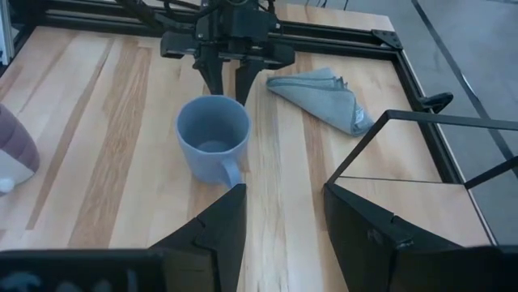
side offset from the gripper to the thin dark bar at (495, 173): 29.0 centimeters to the right
side offset from the gripper to the blue-grey mug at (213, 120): 7.6 centimeters to the left
side offset from the gripper to the handle at (232, 173): 4.3 centimeters to the left
the handle at (232, 173) camera distance: 30.2 centimeters
TCP approach distance the thin dark bar at (495, 173): 20.6 centimeters
gripper advance needed to reach the blue-grey mug: 25.3 centimeters
